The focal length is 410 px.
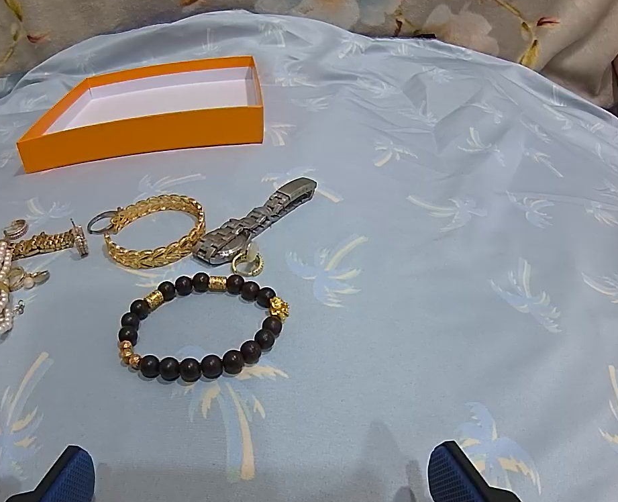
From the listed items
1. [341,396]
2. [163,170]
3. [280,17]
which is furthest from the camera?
[280,17]

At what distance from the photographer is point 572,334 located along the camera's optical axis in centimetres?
17.8

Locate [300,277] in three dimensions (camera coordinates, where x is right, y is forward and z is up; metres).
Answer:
(-0.004, 0.196, -0.012)

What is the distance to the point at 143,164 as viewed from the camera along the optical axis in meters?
0.293

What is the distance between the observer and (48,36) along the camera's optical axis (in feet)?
1.635

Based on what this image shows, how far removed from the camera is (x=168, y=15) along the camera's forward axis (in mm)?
531

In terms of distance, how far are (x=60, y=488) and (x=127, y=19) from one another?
650 millimetres

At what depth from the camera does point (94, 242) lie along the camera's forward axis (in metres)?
0.214

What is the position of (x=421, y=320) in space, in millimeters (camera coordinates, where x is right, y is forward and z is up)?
(50, 177, -29)

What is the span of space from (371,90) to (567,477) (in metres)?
0.417

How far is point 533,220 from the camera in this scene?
264mm

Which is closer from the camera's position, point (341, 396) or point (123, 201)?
point (341, 396)

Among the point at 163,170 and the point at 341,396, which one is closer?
the point at 341,396

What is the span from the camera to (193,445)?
124mm

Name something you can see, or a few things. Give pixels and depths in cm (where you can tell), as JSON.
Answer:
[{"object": "gold bangle", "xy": [156, 233]}, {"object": "empty orange box", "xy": [153, 136], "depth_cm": 30.3}, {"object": "silver watch", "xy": [257, 220], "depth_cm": 22.7}, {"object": "black bead bracelet", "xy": [203, 327]}]

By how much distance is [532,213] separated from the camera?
272 mm

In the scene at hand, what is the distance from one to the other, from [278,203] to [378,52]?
1.203 feet
